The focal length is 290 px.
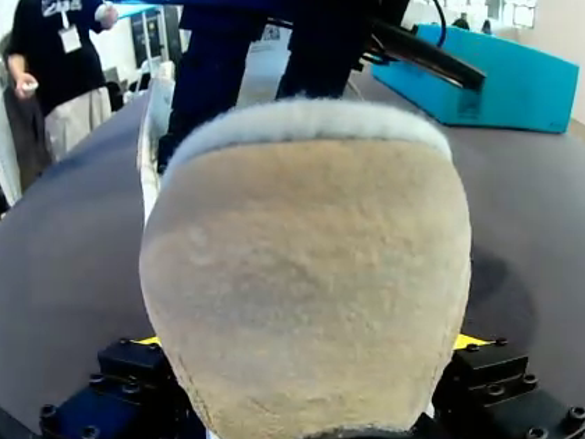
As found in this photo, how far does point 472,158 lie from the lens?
10.80 inches

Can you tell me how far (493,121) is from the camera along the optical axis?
0.344m

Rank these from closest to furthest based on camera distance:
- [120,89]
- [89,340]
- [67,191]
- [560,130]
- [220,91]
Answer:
[220,91], [89,340], [67,191], [560,130], [120,89]

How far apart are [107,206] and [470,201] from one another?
333mm

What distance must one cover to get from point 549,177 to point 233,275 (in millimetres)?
358

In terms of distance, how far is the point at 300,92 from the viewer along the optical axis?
0.084m

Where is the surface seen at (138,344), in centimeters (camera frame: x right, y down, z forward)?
(-4.7, 3.7, 7.4)

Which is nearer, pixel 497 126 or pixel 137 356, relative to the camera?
pixel 137 356

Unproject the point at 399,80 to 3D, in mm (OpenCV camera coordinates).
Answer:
(193, -260, 475)

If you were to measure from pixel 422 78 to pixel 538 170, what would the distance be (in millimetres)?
226

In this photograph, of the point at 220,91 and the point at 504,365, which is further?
the point at 220,91

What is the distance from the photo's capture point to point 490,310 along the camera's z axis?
13.2cm

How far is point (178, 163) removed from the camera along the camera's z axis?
53 millimetres

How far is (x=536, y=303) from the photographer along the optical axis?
12.6 cm

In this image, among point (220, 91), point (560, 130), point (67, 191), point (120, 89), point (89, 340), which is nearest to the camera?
point (220, 91)

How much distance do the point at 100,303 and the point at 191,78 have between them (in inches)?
6.10

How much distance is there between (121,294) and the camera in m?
0.164

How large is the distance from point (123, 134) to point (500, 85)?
1.996 feet

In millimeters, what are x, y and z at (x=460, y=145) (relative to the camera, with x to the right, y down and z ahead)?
(199, -89, 301)

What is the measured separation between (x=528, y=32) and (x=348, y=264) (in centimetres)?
666.2

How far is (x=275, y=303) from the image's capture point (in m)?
0.049

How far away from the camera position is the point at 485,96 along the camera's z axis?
12.65 inches

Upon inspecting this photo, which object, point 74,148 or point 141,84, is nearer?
point 74,148
